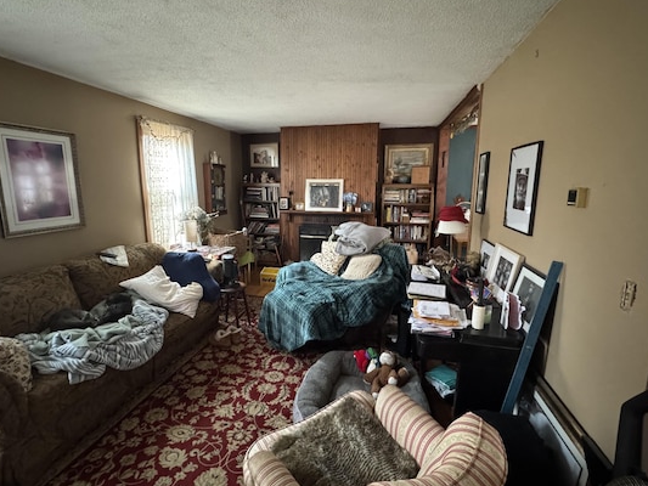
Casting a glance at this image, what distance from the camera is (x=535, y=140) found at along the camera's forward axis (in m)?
1.68

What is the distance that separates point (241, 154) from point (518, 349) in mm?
5203

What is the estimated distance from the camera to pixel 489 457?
0.84m

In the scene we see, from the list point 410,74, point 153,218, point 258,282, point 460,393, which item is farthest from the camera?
point 258,282

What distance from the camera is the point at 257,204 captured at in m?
5.61

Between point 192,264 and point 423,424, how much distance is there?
2511 millimetres

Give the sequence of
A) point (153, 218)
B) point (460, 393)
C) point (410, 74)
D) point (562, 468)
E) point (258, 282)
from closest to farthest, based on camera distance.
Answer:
point (562, 468) → point (460, 393) → point (410, 74) → point (153, 218) → point (258, 282)

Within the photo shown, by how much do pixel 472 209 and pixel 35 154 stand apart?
3.64m

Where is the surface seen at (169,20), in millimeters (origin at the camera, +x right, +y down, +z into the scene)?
(-845, -1218, 1634)

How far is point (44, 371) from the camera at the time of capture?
1657 mm

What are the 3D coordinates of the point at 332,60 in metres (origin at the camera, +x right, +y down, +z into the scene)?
(0.06, -1.33, 2.21)

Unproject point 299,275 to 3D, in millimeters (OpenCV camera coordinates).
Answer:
(-262, 329, 3225)

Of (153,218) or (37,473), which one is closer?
(37,473)

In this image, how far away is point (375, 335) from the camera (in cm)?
291

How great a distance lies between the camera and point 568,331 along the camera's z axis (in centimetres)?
141

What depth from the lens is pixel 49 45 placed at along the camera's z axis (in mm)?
1916

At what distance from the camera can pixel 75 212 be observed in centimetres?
266

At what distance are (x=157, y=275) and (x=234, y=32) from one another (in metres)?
2.07

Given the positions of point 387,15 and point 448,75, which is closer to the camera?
point 387,15

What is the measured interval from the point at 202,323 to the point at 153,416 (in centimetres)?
91

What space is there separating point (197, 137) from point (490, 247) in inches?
155

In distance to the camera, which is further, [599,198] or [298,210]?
[298,210]

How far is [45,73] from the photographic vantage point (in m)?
2.35
